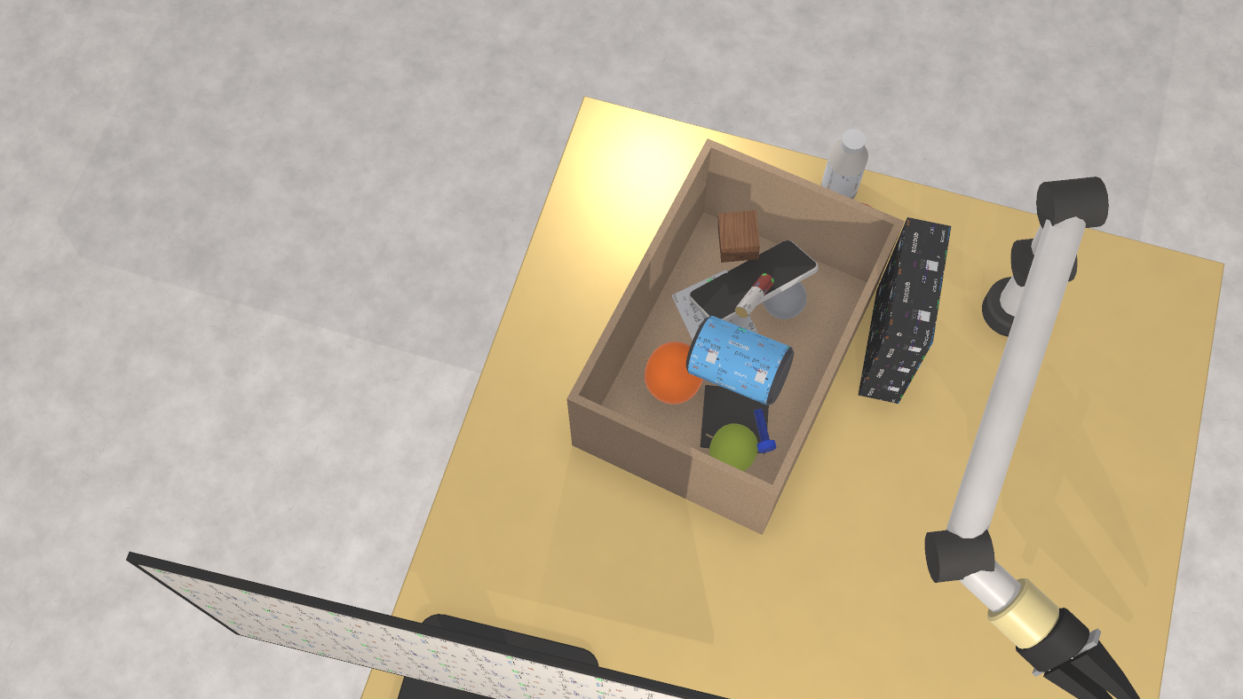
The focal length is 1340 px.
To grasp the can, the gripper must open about 0.07 m.
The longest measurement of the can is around 0.11 m.
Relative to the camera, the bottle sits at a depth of 1.71 m.
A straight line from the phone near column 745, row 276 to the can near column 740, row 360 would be 0.16 m long.
